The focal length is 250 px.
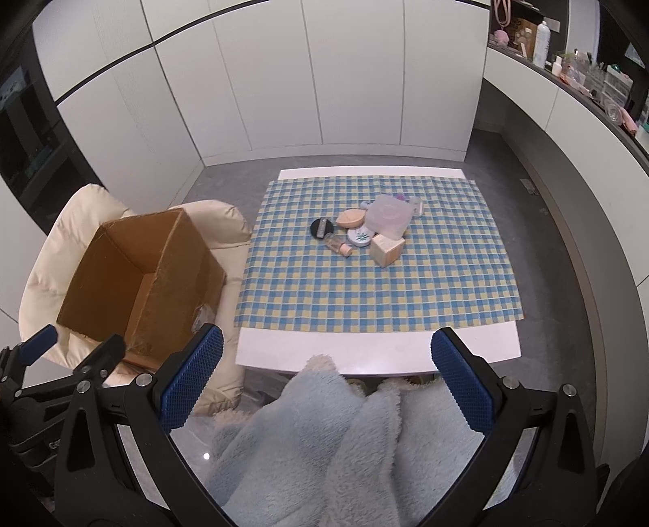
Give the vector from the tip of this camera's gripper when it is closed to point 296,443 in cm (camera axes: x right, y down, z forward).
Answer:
(-3.5, 18.5, 10.6)

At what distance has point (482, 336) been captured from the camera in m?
0.381

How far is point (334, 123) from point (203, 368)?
144.2cm

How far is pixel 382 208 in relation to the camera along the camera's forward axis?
464mm

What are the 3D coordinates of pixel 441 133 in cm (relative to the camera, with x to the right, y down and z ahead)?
(67.2, -71.5, 122.2)

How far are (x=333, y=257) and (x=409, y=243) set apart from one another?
16.5 cm

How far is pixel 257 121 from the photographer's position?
1.300 meters

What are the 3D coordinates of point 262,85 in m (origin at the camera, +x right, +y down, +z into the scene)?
(-0.339, -0.925, 1.095)

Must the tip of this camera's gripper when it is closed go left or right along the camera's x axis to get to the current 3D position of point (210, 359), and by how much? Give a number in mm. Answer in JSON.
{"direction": "left", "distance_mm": 49}

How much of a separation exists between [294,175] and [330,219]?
20.3 cm

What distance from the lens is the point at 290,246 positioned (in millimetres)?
539

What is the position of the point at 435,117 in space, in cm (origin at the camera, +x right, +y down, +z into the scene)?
(61.1, -77.2, 114.5)

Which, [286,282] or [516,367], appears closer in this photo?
[286,282]

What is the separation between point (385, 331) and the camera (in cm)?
41.5

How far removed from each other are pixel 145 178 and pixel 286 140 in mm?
866

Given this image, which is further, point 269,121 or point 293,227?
point 269,121

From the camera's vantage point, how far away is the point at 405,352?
0.390 meters

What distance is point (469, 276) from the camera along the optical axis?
449 millimetres

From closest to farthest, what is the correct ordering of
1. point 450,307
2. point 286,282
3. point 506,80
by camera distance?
point 450,307, point 286,282, point 506,80

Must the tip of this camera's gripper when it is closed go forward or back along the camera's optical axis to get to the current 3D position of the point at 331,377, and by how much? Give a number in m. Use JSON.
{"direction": "forward", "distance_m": 0.200}

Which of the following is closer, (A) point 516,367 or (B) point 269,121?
(A) point 516,367

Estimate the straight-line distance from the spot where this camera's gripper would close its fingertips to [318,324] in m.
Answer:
0.318

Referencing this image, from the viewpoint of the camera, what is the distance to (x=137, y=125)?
0.906 meters

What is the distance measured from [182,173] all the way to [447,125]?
1.646m

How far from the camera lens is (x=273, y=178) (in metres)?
1.405

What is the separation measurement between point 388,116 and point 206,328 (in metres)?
1.421

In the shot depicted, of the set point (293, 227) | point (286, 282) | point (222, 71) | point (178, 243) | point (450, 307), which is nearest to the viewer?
point (178, 243)
